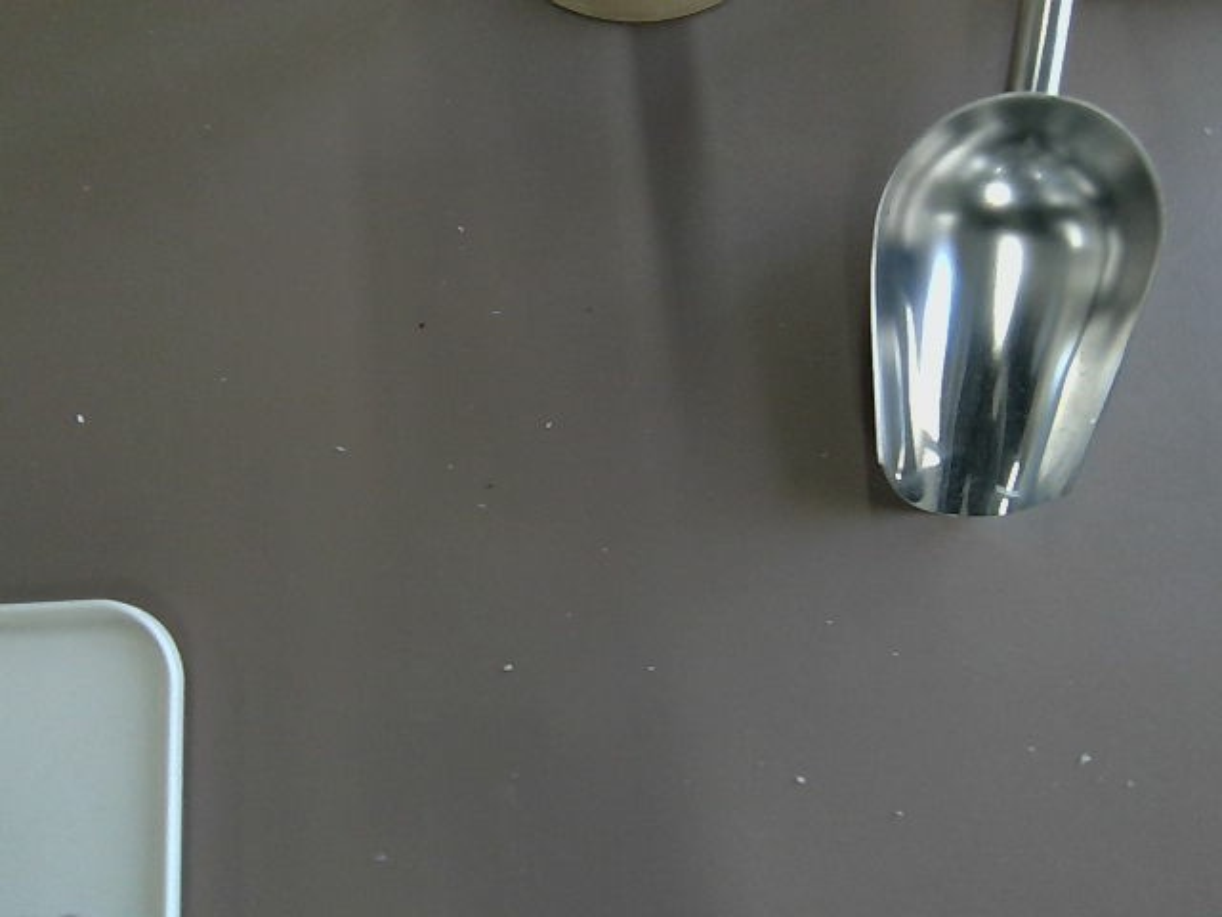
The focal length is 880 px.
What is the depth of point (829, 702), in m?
0.330
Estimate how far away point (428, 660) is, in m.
0.345
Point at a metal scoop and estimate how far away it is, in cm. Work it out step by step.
Pixel: (1020, 214)
Edges: (917, 505), (1068, 100)
Apparent span = √((1068 − 917)² + (505 − 100)²) = 432 px
True span ≈ 14.8 cm
Depth = focal length × true span / apparent span = 880 × 14.8 / 432 = 30.1 cm
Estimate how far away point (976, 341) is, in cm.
32.0
